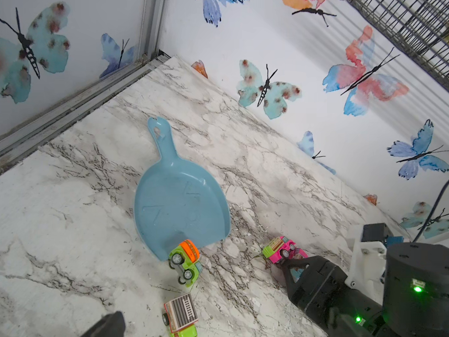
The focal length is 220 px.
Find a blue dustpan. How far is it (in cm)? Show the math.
Position in the image: (181, 207)
Opposite edges: (135, 197), (206, 171)
Size in the image = sqrt((206 - 135)^2 + (197 - 171)^2) = 76 px
True size ≈ 11.9 cm
Distance from the camera = focal length * true size / size in the image = 220 * 11.9 / 76 = 34.4 cm
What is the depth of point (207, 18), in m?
0.452
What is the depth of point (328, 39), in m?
0.410
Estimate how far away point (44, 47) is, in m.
0.327
